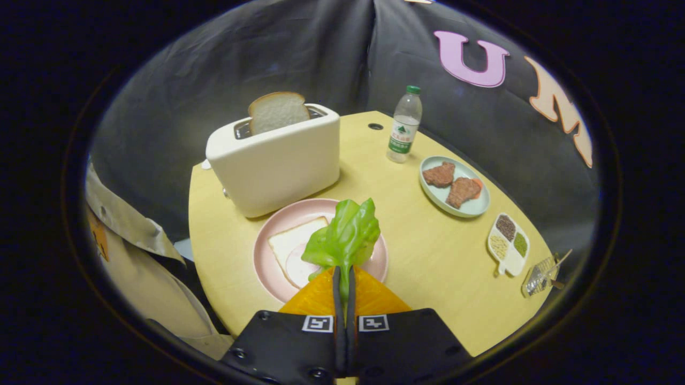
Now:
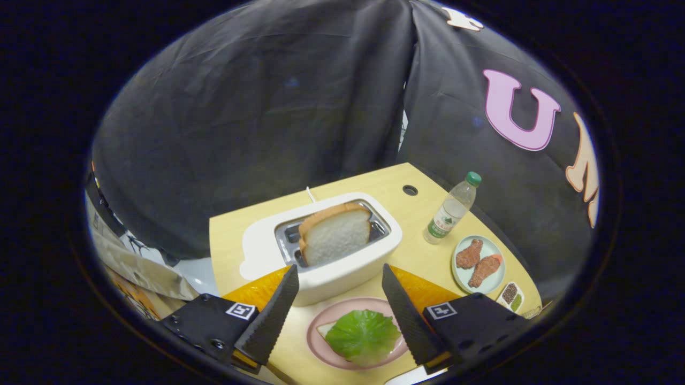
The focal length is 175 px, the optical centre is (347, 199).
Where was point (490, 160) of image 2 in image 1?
[451, 98]
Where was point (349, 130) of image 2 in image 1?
[318, 89]
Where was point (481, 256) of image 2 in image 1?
[456, 177]
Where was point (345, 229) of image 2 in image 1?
[284, 110]
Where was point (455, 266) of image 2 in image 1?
[425, 182]
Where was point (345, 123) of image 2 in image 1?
[314, 83]
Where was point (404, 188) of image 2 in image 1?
[370, 125]
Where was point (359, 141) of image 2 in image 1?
[329, 98]
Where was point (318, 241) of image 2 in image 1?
[261, 118]
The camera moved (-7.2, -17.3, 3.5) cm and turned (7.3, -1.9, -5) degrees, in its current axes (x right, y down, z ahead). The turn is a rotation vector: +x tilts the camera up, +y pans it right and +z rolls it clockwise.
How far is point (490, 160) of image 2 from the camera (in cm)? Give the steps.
Same point in image 1: (451, 98)
Lens distortion: too large to triangulate
Depth ~ 44.9 cm
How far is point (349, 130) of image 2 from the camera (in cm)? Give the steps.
Same point in image 1: (318, 89)
Lens distortion: too large to triangulate
Depth ~ 70.0 cm
